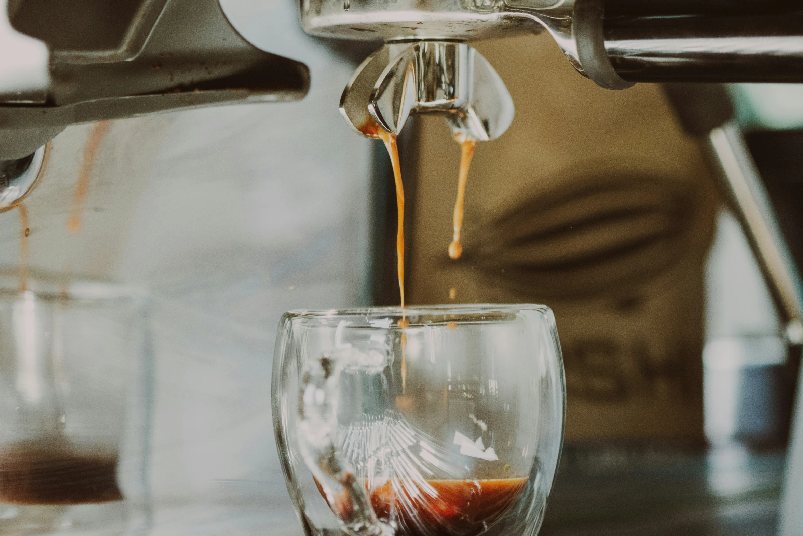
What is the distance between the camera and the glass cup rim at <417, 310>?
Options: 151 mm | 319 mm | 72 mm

319 mm

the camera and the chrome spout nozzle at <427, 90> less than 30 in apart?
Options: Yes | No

Yes

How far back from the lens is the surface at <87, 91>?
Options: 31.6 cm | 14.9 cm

31.6 cm

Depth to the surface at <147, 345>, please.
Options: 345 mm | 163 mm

345 mm

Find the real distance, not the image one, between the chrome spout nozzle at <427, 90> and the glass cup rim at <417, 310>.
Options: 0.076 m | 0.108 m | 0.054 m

0.054 m

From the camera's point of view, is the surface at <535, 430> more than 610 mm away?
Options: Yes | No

No

